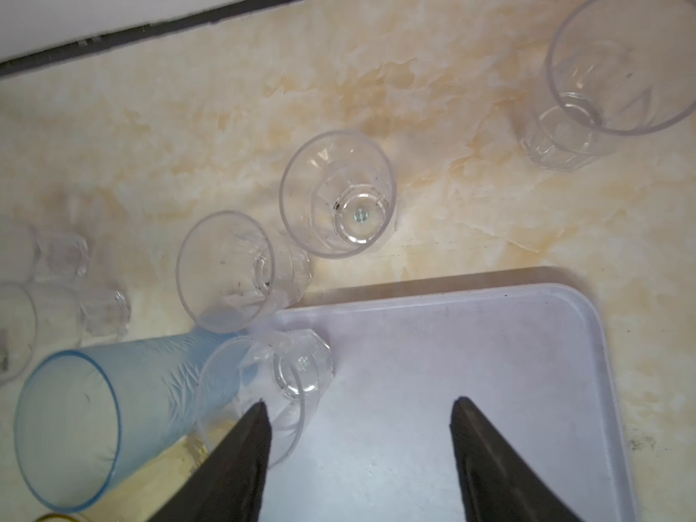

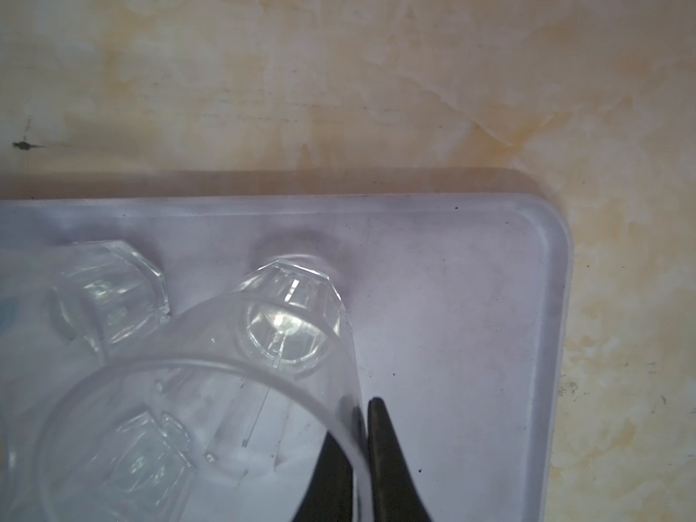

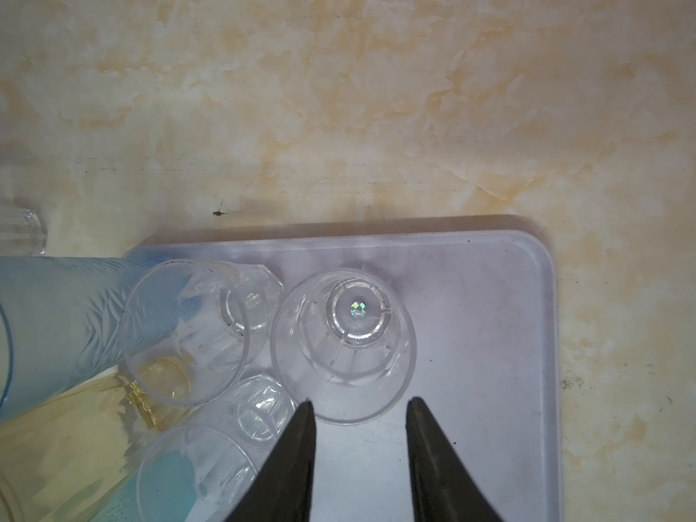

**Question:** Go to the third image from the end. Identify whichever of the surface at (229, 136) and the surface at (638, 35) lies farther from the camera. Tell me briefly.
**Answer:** That would be the surface at (229, 136).

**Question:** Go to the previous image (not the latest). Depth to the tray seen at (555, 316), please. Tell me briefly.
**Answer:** 167 mm, roughly.

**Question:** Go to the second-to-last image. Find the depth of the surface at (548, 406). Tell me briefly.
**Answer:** It's about 177 mm away.

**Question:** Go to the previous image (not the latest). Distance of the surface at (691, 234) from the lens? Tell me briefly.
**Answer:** Its depth is about 168 mm.

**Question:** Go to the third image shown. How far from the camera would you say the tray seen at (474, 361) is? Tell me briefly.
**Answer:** The depth is 243 mm.

